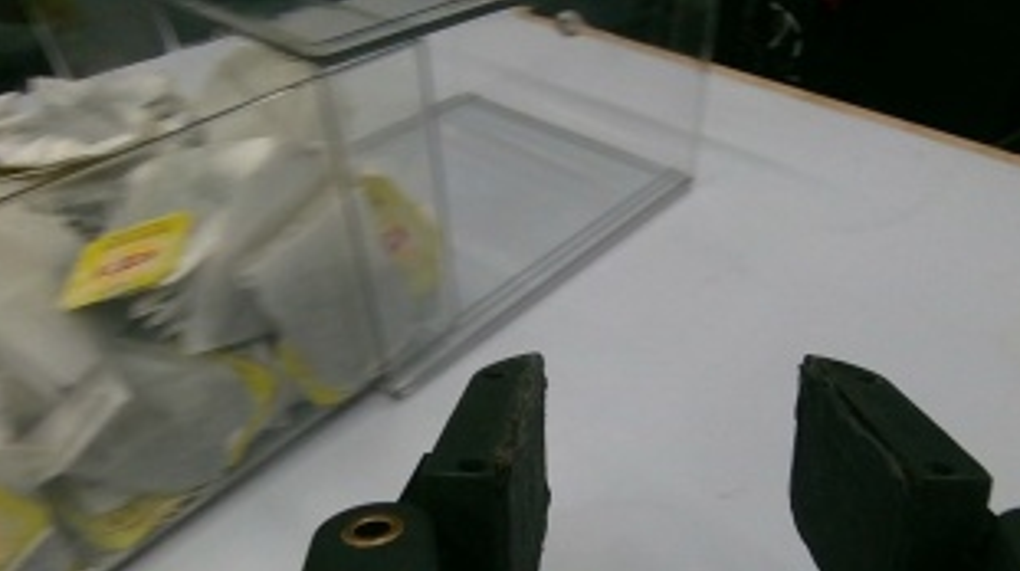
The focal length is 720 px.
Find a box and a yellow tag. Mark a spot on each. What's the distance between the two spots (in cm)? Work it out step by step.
Box: at (277, 205), depth ~ 17.7 cm
Yellow tag: at (129, 260), depth ~ 16.6 cm
Difference in the image plane ~ 3.4 cm
Depth difference = 17.7 - 16.6 = 1.1 cm
Distance = sqrt(difference in the image plane**2 + depth difference**2) = sqrt(3.4**2 + 1.1**2) = 3.6 cm
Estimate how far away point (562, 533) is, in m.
0.202
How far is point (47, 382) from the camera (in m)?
0.157
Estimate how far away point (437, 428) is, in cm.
22.8
